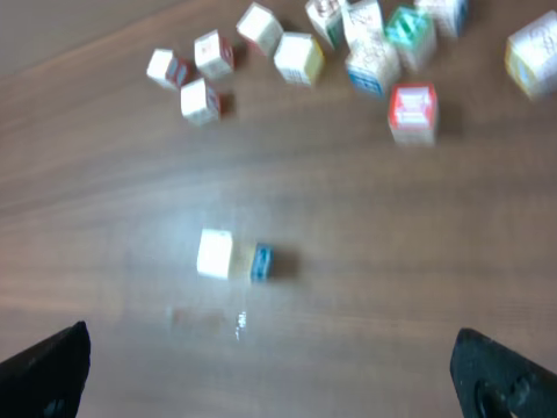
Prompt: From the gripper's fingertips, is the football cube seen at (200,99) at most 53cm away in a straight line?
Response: Yep.

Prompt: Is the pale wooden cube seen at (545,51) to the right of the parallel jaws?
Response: Yep.

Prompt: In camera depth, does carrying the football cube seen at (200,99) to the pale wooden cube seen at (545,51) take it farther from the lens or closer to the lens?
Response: Closer.

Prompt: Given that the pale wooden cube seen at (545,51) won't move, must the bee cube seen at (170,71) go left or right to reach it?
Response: Right.

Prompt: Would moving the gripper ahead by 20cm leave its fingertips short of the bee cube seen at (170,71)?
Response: Yep.

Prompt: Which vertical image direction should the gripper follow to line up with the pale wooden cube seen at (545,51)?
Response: Up.

